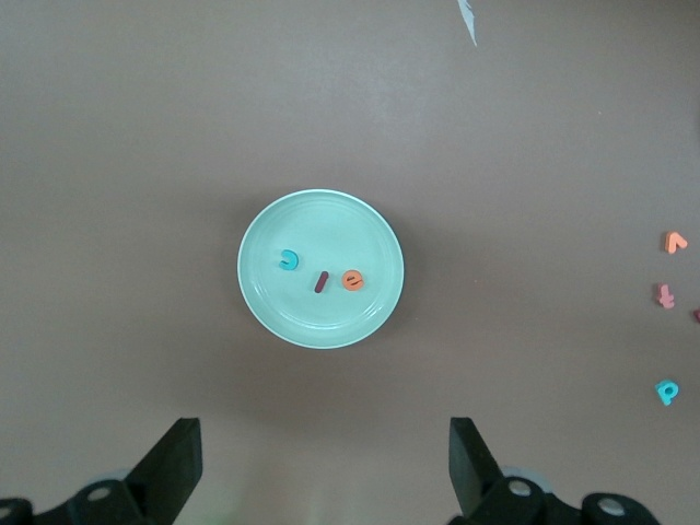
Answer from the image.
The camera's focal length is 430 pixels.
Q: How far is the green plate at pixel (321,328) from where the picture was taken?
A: 0.537 m.
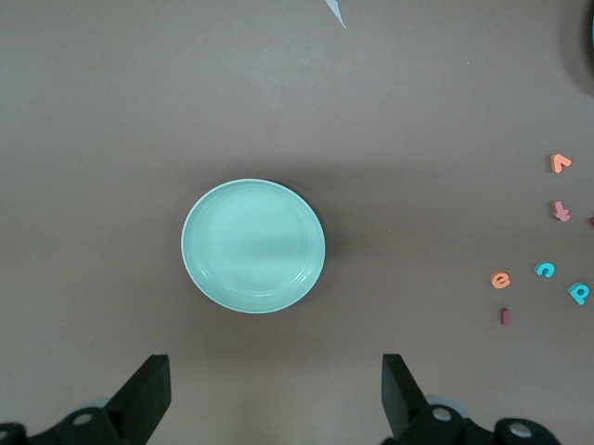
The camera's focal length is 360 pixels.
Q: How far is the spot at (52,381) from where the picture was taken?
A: 0.586 m.
